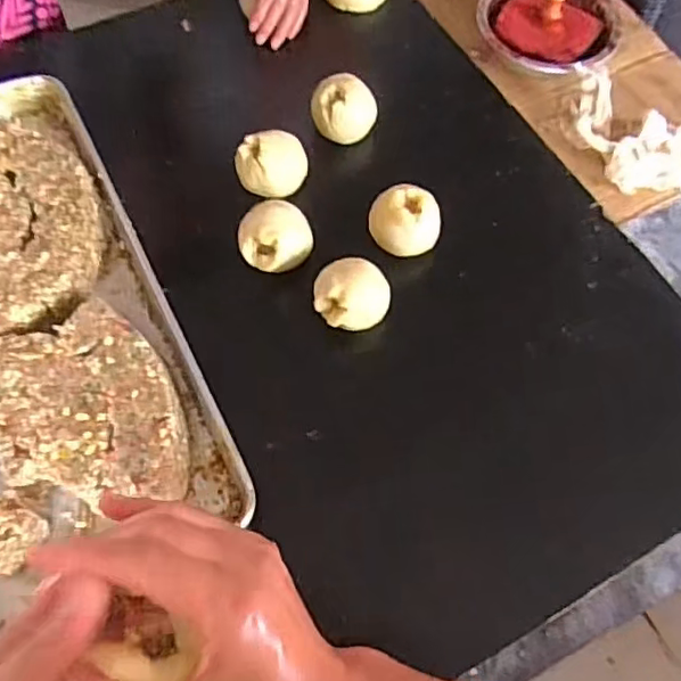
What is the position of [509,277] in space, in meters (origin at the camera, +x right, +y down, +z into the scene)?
(0.189, -0.071, 0.718)

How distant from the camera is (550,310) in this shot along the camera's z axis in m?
0.70

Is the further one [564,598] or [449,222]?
[449,222]

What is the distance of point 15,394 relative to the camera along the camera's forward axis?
0.59 metres

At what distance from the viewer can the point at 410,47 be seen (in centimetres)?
90.4

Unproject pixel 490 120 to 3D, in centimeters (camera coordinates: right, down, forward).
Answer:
(18.9, -27.8, 81.2)

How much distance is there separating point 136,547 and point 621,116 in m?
0.84

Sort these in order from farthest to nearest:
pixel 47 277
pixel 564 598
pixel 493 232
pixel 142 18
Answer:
1. pixel 142 18
2. pixel 493 232
3. pixel 47 277
4. pixel 564 598

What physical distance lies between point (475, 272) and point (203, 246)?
0.32m

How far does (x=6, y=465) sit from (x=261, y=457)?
0.23m

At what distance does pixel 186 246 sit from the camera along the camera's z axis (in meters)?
0.78

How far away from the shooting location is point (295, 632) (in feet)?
0.90

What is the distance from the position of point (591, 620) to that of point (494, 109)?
599mm

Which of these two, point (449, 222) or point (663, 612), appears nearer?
point (449, 222)

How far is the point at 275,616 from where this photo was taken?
0.26m

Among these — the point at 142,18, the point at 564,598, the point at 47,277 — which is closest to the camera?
the point at 564,598

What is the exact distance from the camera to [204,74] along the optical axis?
0.91m

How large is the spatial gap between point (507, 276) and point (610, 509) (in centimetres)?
26.7

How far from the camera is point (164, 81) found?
3.019 feet

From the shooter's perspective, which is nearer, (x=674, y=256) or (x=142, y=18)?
(x=674, y=256)

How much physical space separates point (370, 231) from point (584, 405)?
11.57 inches

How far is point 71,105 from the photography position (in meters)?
0.76

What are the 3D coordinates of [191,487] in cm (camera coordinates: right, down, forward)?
(-14.0, 13.9, 60.8)
